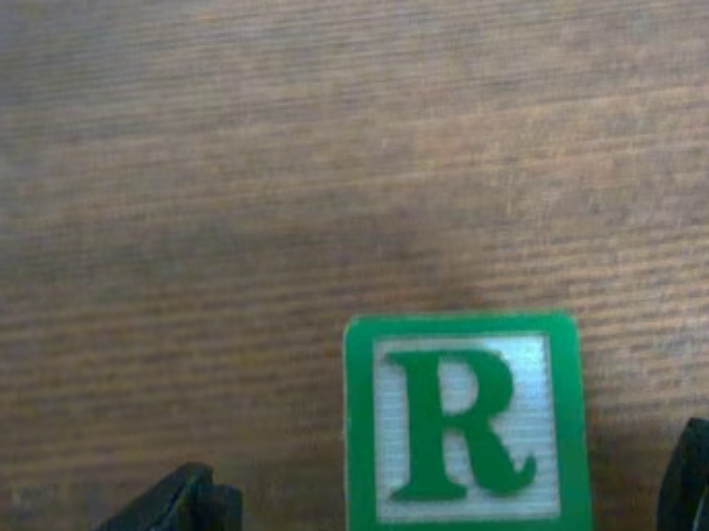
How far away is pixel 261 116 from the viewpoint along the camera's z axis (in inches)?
5.00

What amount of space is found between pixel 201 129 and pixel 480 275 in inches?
2.30

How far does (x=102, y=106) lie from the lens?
0.427ft

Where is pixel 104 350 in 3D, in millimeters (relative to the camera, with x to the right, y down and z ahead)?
(-43, 15, 120)

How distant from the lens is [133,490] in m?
0.115

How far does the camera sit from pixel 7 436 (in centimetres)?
11.9

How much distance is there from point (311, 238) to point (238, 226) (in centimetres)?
1.3

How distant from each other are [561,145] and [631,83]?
0.062ft

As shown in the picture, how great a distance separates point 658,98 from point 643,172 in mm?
15

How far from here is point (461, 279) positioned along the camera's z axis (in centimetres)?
11.8

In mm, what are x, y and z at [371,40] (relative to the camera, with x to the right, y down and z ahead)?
(3, -43, 129)

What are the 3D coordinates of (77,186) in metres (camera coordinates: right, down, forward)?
(-0.050, -0.014, 0.127)

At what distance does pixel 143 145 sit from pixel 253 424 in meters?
0.055

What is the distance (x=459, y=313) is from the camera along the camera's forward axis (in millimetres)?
116

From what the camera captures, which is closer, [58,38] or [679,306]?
[679,306]

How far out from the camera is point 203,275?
122mm

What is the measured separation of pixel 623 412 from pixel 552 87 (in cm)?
6.1

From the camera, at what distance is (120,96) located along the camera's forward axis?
0.130 meters

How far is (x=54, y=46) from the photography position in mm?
134
